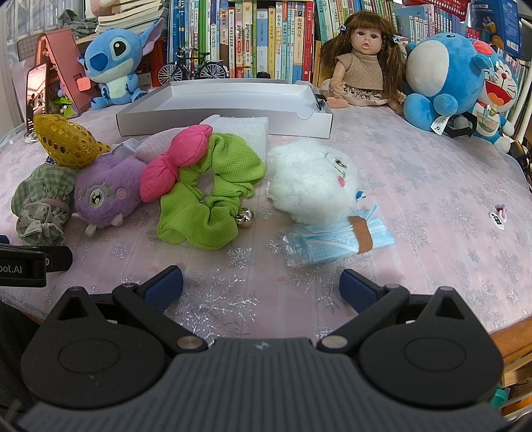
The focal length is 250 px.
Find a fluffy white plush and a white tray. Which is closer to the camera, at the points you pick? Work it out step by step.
Fluffy white plush: at (313, 180), depth ≈ 16.2 cm
White tray: at (289, 104), depth ≈ 41.0 cm
Depths: 16.2 < 41.0
Answer: fluffy white plush
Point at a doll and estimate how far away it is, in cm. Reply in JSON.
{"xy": [364, 56], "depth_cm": 40.8}
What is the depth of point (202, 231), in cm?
15.8
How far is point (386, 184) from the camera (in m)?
0.24
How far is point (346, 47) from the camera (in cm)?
42.2
